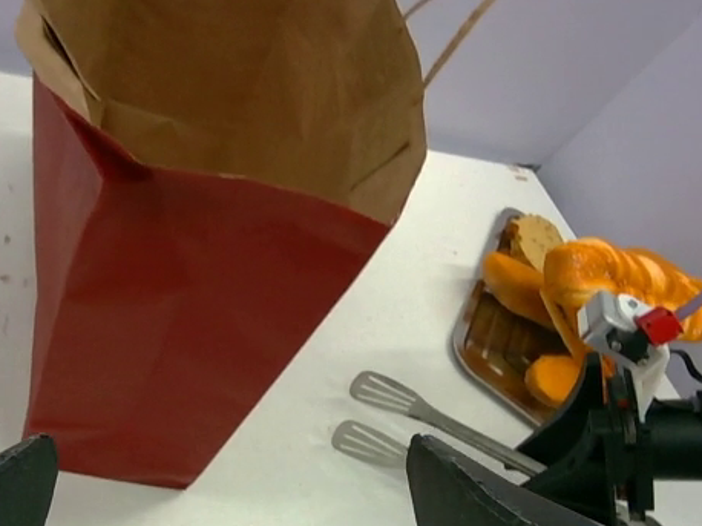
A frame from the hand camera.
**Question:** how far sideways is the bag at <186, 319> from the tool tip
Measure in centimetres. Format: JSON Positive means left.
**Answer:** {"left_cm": 3.0}

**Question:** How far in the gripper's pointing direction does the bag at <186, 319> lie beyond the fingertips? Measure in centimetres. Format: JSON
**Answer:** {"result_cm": 10.6}

